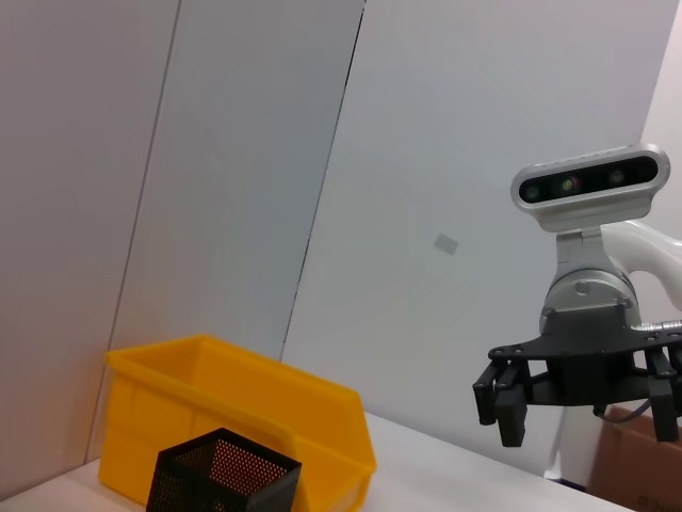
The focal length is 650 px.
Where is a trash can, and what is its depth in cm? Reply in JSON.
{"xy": [236, 428], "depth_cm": 50.4}
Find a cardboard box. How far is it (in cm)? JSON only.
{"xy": [639, 474], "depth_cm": 163.3}
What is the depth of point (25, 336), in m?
0.49
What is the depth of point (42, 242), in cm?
48.7
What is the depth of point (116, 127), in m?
0.53
